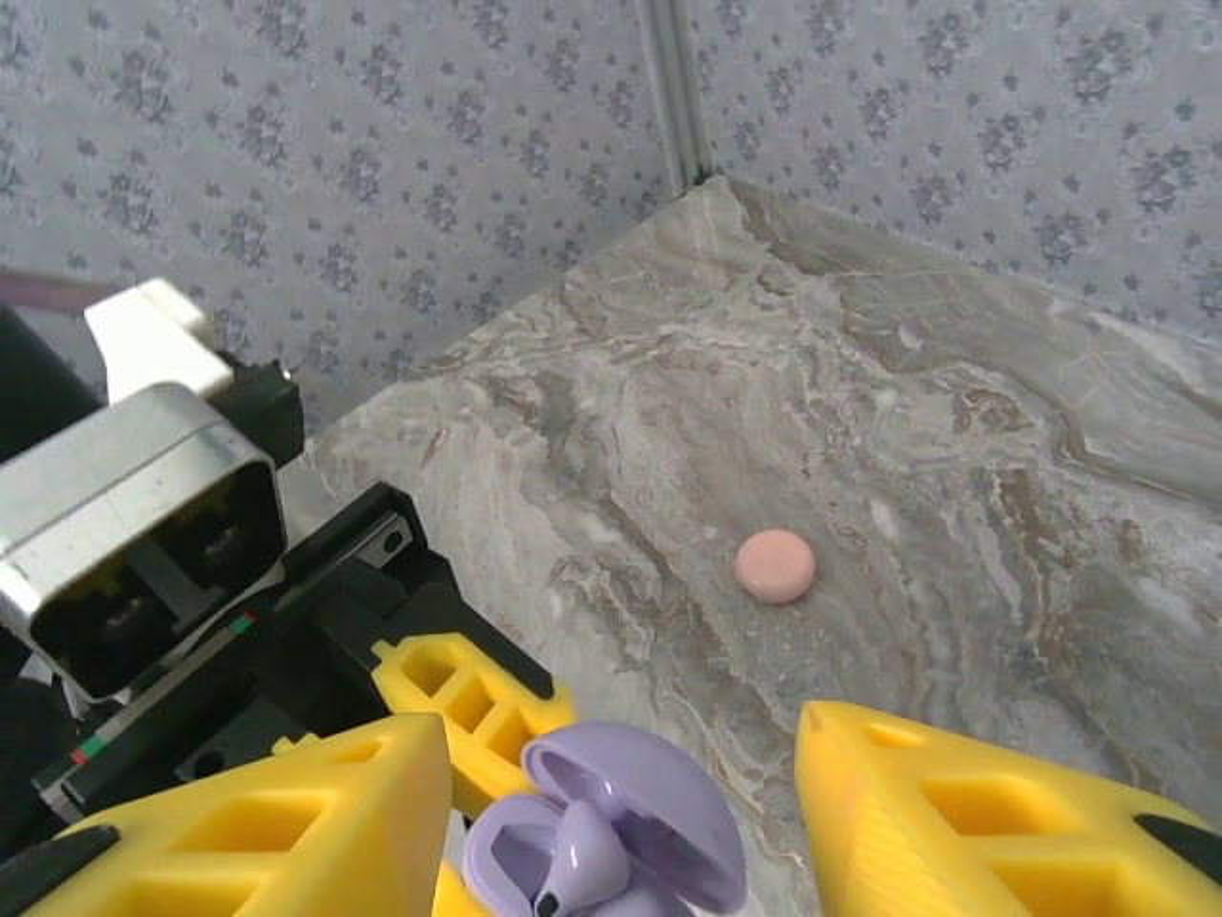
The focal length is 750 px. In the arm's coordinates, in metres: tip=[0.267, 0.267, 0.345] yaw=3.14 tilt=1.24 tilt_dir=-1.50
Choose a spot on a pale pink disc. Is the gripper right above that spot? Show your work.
Pale pink disc: at (774, 562)
Spot straight below the gripper: (680, 852)
Error right in the image ≈ 0.033 m
Error up in the image ≈ 0.243 m
Image right, in the arm's axes = (cos(yaw), sin(yaw)) = (cos(3.14), sin(3.14)) = (-1.000, 0.002)
Image up, in the arm's axes = (-sin(yaw), cos(yaw)) = (-0.002, -1.000)
Move = error right × image right + error up × image up = 0.033 × (-1.000, 0.002) + 0.243 × (-0.002, -1.000) = (-0.033, -0.243) m
New position = tip + move = (0.267, 0.267) + (-0.033, -0.243) = (0.234, 0.024) m
Length of the move = √((-0.033)² + (-0.243)²) = 0.245 m
Lined up (within 0.02 m)? 0.245 ≥ 0.02, so no
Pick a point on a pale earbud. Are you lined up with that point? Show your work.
Pale earbud: at (587, 874)
Spot straight below the gripper: (680, 852)
Error right in the image ≈ -0.016 m
Error up in the image ≈ -0.002 m
Image right, in the arm's axes = (cos(yaw), sin(yaw)) = (cos(3.14), sin(3.14)) = (-1.000, 0.002)
Image up, in the arm's axes = (-sin(yaw), cos(yaw)) = (-0.002, -1.000)
Move = error right × image right + error up × image up = -0.016 × (-1.000, 0.002) + (-0.002) × (-0.002, -1.000) = (0.016, 0.002) m
New position = tip + move = (0.267, 0.267) + (0.016, 0.002) = (0.283, 0.269) m
Length of the move = √(0.016² + 0.002²) = 0.016 m
Lined up (within 0.02 m)? 0.016 < 0.02, so yes
